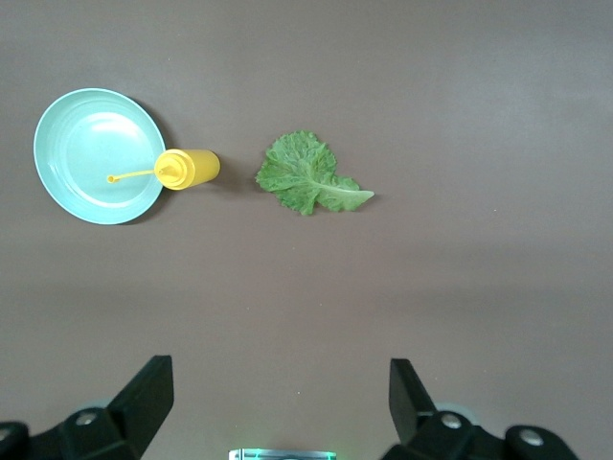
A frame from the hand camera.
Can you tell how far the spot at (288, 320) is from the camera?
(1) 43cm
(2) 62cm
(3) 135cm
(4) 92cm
2
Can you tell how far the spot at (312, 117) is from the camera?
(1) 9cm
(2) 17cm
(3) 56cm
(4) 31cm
3
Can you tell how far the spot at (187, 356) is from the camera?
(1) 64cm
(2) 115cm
1
